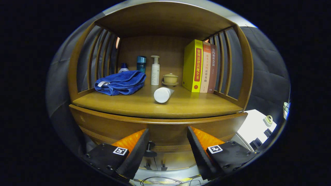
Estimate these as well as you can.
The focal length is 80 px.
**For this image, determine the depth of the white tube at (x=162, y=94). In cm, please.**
19.3 cm.

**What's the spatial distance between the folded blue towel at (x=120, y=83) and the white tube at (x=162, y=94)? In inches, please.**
6.0 in.

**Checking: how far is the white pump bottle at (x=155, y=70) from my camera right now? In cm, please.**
42.1 cm.

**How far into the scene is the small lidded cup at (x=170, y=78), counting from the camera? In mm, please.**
407 mm.

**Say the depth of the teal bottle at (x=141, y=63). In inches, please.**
15.5 in.

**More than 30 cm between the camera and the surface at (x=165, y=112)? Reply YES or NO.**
NO.

